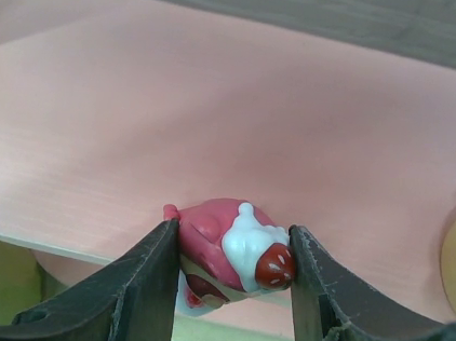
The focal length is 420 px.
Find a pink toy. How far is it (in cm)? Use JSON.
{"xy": [236, 257], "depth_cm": 12.0}
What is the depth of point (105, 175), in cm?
19.1
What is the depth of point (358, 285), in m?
0.090
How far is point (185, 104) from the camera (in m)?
0.213
